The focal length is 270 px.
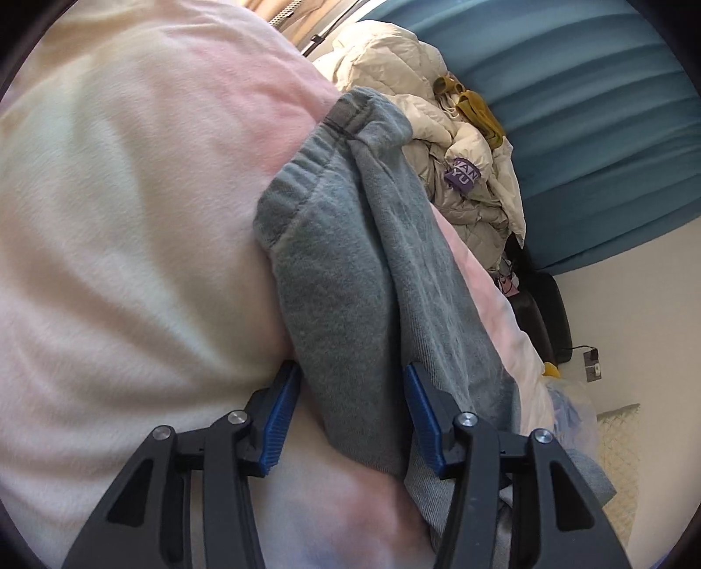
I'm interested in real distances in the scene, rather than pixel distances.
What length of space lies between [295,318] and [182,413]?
0.056 metres

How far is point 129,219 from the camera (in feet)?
0.224

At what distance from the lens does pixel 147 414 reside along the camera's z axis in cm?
6.4

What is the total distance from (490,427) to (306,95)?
0.195m

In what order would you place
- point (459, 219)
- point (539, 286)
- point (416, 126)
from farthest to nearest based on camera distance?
point (539, 286), point (459, 219), point (416, 126)

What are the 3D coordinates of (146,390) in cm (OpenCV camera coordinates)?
(-6.7, 3.0, 6.7)

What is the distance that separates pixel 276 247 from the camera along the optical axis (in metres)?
0.097

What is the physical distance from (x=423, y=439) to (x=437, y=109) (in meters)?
0.785

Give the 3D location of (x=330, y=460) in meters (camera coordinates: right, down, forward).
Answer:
(-0.009, 0.074, 0.107)

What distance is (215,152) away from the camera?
0.093m

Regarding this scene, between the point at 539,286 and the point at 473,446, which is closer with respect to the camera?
the point at 473,446

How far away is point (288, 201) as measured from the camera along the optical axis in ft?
0.328

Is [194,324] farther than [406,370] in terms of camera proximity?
No

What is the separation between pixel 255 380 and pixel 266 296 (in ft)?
0.111

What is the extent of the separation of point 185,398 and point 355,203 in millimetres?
107

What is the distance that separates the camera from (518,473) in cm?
6.2

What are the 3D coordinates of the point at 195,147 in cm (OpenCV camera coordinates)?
(-6.5, -6.4, 8.7)

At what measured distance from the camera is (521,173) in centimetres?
98.2

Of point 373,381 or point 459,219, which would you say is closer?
point 373,381

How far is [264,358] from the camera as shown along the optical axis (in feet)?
0.335

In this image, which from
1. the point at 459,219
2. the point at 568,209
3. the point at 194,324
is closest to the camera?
the point at 194,324

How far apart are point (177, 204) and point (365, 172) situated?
90mm

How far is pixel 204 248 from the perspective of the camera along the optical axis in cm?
8.9
